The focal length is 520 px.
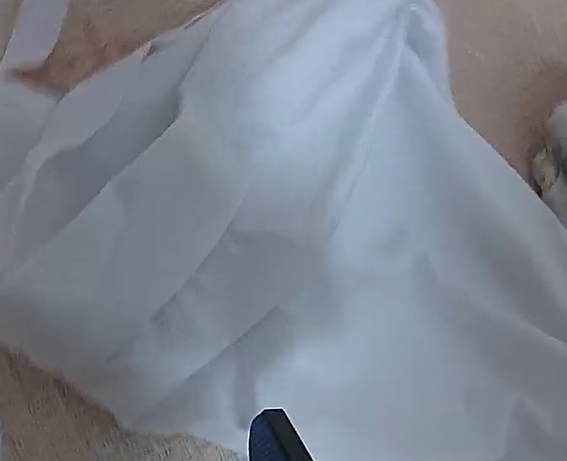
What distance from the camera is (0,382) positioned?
12.7cm

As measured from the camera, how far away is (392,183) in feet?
0.653

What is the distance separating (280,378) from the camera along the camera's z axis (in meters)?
0.163

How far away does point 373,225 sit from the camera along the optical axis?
19.2 centimetres

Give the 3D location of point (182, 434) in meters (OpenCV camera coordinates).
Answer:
(-0.029, 0.062, 0.148)

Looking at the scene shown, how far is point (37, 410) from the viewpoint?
0.131 metres

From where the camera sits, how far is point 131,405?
139 mm

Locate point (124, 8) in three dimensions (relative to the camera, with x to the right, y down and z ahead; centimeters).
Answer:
(-5.0, -7.8, 16.3)

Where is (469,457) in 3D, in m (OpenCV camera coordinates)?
(0.085, 0.090, 0.195)

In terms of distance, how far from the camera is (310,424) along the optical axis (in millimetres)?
166

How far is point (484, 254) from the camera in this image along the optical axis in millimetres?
217

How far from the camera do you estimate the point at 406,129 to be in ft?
0.670
